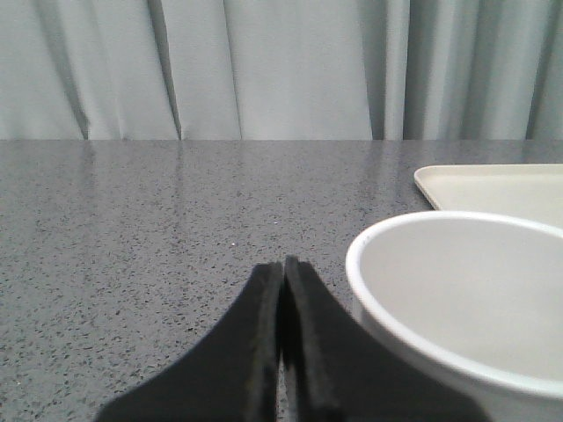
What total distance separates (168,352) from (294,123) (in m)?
0.431

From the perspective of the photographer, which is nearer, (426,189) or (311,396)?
(311,396)

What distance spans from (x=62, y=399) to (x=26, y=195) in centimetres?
29.1

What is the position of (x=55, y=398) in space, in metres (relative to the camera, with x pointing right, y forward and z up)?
(-0.103, 0.197, -0.094)

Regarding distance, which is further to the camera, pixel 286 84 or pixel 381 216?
pixel 286 84

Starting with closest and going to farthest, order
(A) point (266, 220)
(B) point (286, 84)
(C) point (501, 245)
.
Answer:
1. (C) point (501, 245)
2. (A) point (266, 220)
3. (B) point (286, 84)

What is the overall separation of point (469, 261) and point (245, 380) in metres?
0.136

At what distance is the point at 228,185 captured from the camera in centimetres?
45.1

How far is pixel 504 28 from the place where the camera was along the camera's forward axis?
0.571m

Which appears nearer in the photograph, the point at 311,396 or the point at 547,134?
the point at 311,396

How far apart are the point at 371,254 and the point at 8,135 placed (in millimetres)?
637

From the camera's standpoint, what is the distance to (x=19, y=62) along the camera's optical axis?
579mm

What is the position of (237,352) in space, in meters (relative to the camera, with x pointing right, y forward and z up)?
(-0.008, 0.074, -0.027)

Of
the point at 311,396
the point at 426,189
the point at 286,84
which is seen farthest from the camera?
the point at 286,84

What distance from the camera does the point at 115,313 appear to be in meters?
0.254

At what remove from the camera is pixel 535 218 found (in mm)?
363

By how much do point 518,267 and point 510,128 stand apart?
51.4 cm

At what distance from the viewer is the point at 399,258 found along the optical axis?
17.0 centimetres

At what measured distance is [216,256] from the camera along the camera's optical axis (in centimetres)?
31.4

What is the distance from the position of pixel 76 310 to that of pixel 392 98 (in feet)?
1.552

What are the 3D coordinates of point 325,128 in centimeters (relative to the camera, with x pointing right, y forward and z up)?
(6.1, 61.0, 8.9)

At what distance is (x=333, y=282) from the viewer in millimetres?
280

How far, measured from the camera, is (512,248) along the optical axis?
0.168 meters
